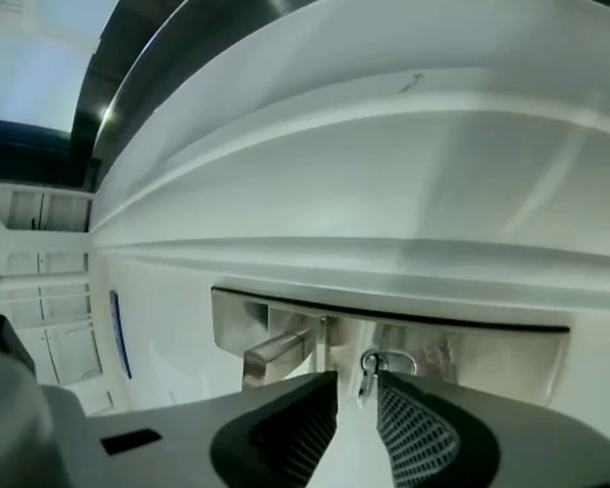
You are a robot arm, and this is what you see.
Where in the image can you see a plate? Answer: 500,345
